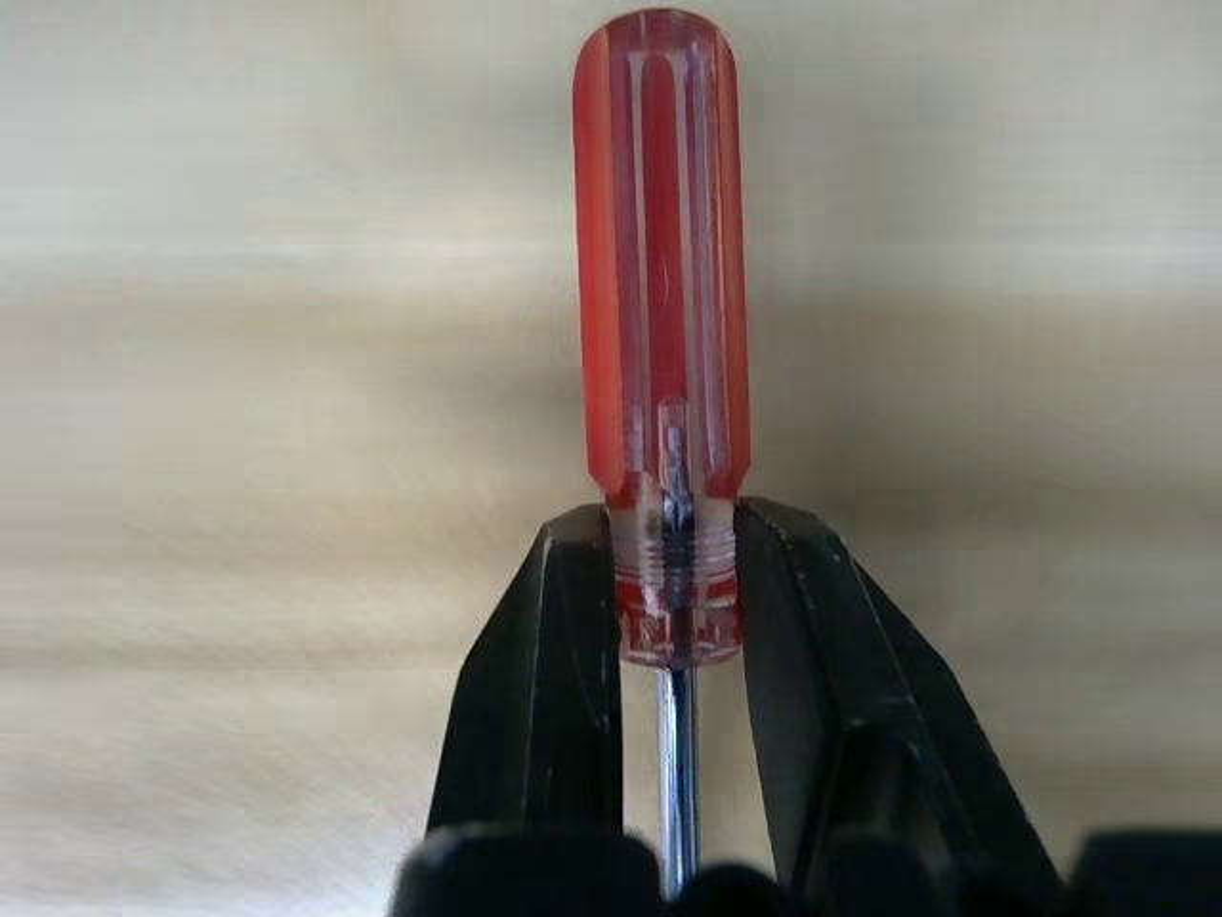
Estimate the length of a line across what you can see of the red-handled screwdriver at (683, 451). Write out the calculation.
Physical size ~ 2.1 cm
Edge pixels: (589, 455), (749, 449)
Size in the image = sqrt((749 - 589)**2 + (455 - 449)**2) = 160 px
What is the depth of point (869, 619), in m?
0.071
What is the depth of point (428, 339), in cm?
13.3
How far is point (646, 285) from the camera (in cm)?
9.1
